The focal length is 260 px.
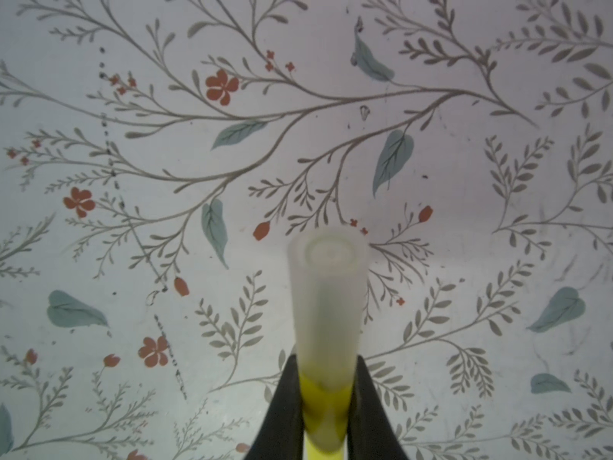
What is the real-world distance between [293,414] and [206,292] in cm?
8.7

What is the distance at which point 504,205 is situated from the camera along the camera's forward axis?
0.408 feet

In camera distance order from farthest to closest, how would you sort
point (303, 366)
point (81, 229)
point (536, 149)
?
point (81, 229), point (536, 149), point (303, 366)

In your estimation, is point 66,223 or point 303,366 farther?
point 66,223

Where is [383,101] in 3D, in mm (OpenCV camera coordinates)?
(38, -60, 123)

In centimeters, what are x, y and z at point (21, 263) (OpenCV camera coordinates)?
(-14.6, 1.6, 14.5)

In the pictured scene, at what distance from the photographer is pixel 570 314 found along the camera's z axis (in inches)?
5.03

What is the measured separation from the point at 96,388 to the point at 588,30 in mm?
306

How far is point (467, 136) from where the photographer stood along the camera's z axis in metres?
0.122

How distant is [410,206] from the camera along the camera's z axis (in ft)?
0.418

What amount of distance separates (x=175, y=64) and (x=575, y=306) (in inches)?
9.34

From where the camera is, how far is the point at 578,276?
12.5cm

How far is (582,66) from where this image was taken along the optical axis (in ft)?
0.377

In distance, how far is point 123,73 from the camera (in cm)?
13.1

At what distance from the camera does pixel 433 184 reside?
4.94 inches

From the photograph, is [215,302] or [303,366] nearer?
[303,366]

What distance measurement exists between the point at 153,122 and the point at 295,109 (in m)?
0.071
